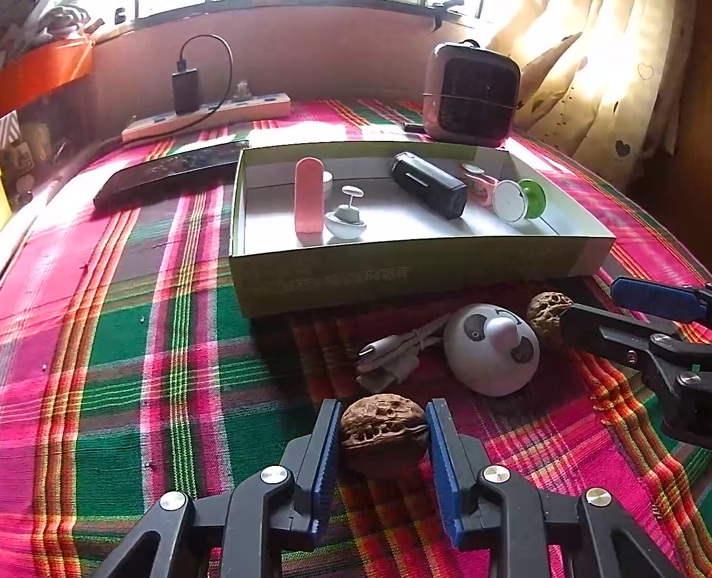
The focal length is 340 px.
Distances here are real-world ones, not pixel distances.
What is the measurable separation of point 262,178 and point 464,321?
19.5cm

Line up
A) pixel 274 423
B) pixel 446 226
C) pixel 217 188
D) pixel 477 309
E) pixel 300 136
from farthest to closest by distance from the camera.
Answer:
pixel 300 136 > pixel 217 188 > pixel 446 226 > pixel 477 309 > pixel 274 423

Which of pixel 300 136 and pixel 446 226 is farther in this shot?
pixel 300 136

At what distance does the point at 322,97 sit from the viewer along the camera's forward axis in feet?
1.913

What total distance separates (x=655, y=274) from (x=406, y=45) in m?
0.609

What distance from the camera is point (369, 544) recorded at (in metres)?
0.090

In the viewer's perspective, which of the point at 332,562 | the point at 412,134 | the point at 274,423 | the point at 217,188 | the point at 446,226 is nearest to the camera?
the point at 332,562

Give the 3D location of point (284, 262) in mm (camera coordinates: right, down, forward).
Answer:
(-30, -11, 141)

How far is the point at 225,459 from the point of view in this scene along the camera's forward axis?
110mm

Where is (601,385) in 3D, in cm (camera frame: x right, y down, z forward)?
(12.7, 4.8, 13.9)

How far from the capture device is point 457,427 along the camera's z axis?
125 millimetres

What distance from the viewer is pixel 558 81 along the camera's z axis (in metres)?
0.554

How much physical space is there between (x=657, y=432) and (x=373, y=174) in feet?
0.904

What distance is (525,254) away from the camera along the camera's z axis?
0.570 ft

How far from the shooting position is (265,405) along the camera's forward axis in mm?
128

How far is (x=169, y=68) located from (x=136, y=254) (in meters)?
0.507

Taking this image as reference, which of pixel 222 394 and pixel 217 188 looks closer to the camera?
pixel 222 394

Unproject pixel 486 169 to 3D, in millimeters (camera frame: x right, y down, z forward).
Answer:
(122, -117, 297)

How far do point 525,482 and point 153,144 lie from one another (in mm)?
521

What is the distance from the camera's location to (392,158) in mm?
273

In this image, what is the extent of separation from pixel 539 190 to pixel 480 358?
6.95 inches

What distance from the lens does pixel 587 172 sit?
1.405ft

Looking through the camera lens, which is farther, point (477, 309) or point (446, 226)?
point (446, 226)
